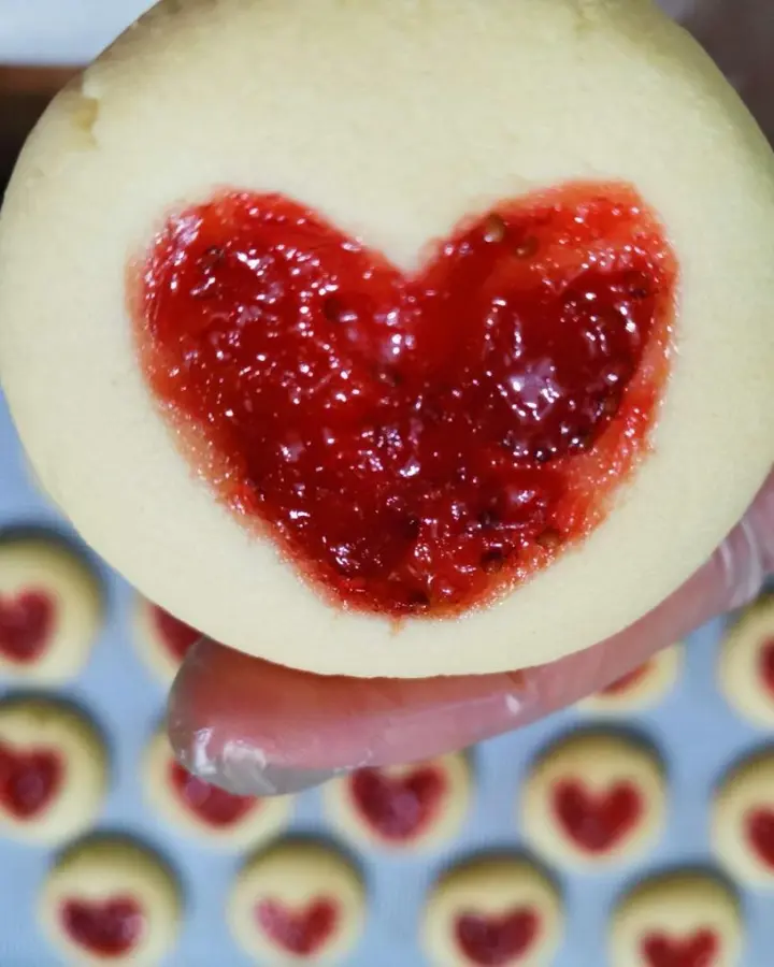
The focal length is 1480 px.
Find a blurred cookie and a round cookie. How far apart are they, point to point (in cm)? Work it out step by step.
Blurred cookie: pixel (403, 803), depth ≈ 54.9 cm
Round cookie: pixel (209, 803), depth ≈ 54.7 cm
Offset across the image ≈ 7.2 cm
Depth offset = 54.9 - 54.7 = 0.2 cm
Total distance = √(offset across the image² + depth offset²) = √(7.2² + 0.2²) = 7.2 cm
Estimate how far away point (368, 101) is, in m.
0.36
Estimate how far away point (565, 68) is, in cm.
36.1
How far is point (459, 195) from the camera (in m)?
0.36
